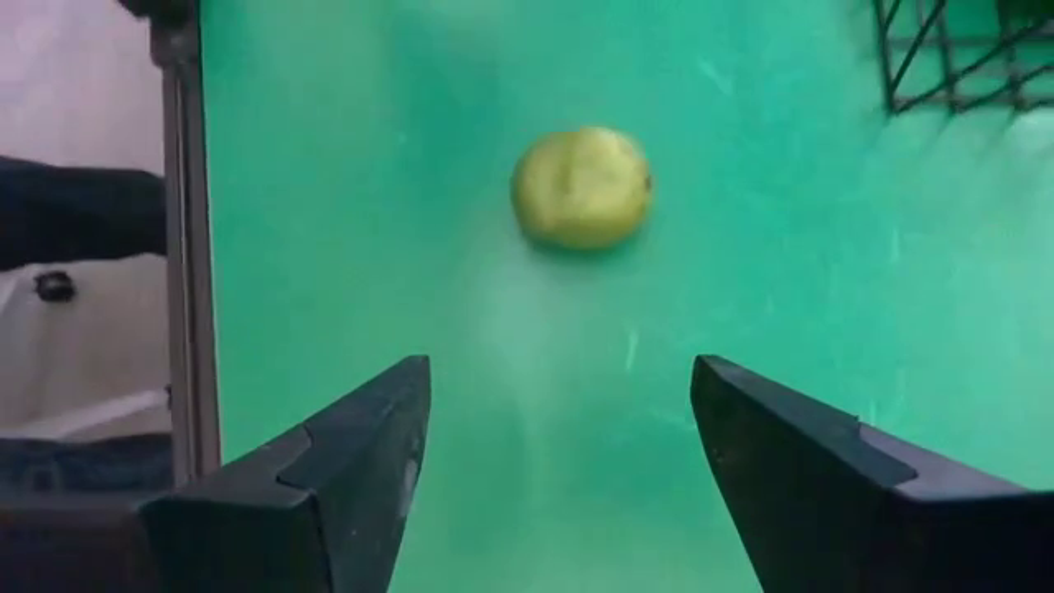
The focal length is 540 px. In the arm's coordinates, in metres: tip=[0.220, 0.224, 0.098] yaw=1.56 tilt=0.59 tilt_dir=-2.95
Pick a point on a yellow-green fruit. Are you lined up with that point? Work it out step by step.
Yellow-green fruit: pixel (580, 178)
Spot straight below the gripper: (587, 398)
Error right in the image: about 0.000 m
Error up in the image: about 0.079 m
Image right, in the arm's axes = (cos(yaw), sin(yaw)) = (cos(1.56), sin(1.56)) = (0.011, 1.000)
Image up, in the arm's axes = (-sin(yaw), cos(yaw)) = (-1.000, 0.011)
Move = error right * image right + error up * image up = 0.000 * (0.011, 1.000) + 0.079 * (-1.000, 0.011) = (-0.079, 0.001) m
New position = tip + move = (0.220, 0.224) + (-0.079, 0.001) = (0.141, 0.225) m
Distance to move = sqrt((-0.079)^2 + 0.001^2) = 0.079 m
Lined up (within 0.02 m)? 0.079 >= 0.02, so no
